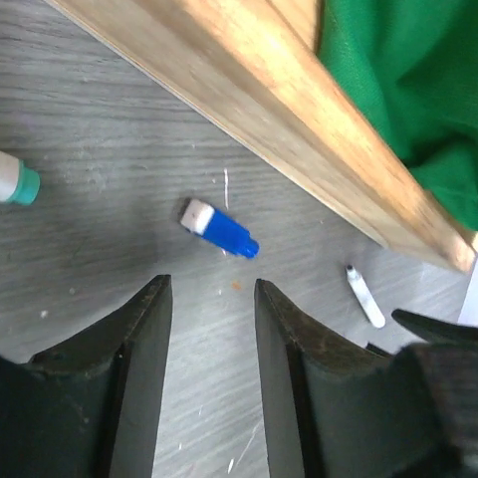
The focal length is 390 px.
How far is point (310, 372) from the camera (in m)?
0.063
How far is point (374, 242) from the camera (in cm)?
26.4
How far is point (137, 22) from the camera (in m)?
0.093
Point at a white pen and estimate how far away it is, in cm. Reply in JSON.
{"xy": [355, 279], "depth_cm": 24.9}
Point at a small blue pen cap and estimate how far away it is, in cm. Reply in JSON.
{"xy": [202, 219], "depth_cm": 15.1}
